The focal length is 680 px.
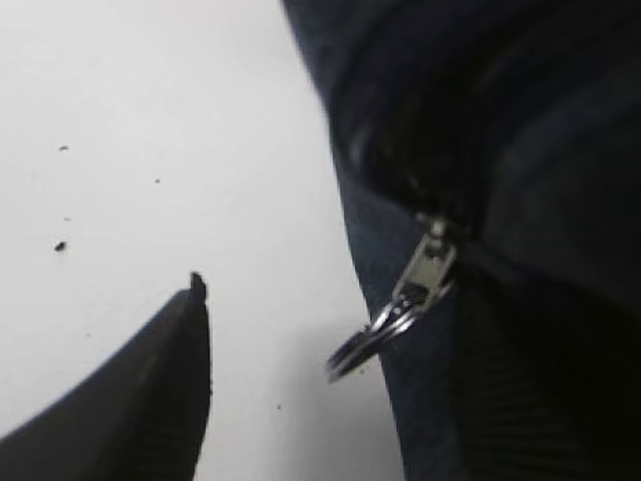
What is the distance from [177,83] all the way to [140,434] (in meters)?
0.149

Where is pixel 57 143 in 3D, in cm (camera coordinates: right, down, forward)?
(-8.0, -3.0, 20.8)

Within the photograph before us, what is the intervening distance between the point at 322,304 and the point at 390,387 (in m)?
0.028

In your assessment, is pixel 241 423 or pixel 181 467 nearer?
pixel 181 467

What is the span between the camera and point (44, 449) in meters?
0.074

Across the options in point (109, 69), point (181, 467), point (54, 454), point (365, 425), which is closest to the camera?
point (54, 454)

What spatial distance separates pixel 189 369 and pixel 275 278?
0.081 metres

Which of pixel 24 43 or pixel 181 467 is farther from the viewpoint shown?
pixel 24 43

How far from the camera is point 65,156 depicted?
0.206m

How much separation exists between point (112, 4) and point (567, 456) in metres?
0.207

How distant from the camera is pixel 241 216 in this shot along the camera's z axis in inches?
7.64

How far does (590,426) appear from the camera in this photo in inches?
2.99

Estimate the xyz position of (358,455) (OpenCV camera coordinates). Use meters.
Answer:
(0.009, 0.052, 0.169)

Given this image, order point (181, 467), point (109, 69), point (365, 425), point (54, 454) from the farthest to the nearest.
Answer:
point (109, 69) → point (365, 425) → point (181, 467) → point (54, 454)

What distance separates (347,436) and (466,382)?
0.062m

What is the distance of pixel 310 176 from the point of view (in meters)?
0.197

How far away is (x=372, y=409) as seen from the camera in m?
0.172

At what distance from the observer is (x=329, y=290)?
18.4 cm

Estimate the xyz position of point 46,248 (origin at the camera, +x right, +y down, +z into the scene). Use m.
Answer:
(-0.077, 0.002, 0.195)

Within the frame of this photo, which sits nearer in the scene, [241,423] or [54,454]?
[54,454]

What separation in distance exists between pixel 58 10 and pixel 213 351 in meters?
0.130

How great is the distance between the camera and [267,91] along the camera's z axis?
0.209m

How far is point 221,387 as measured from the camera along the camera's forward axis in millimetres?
177
